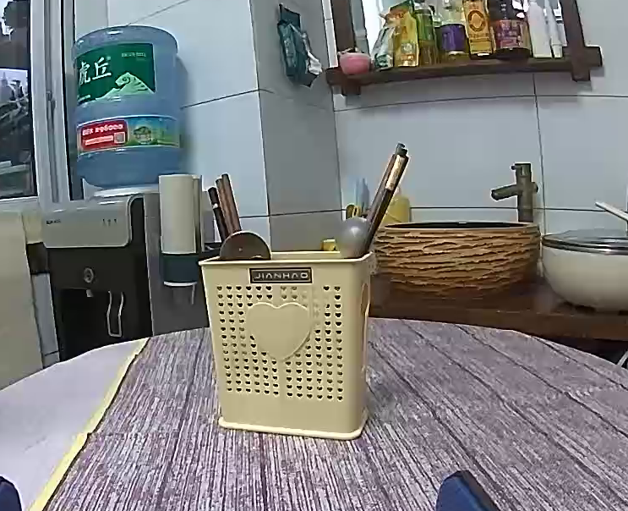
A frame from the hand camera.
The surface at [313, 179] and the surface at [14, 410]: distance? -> 103.1 centimetres
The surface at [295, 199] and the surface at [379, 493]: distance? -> 101.6 centimetres
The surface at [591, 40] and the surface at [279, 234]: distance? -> 99.0 centimetres
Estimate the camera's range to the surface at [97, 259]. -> 106.3 centimetres
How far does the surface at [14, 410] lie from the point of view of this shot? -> 48.1 centimetres
